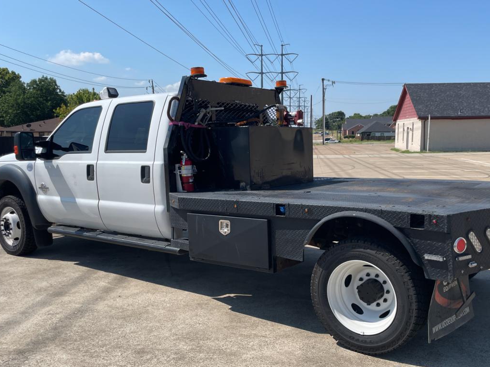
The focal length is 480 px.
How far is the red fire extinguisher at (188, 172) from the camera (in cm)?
503.5
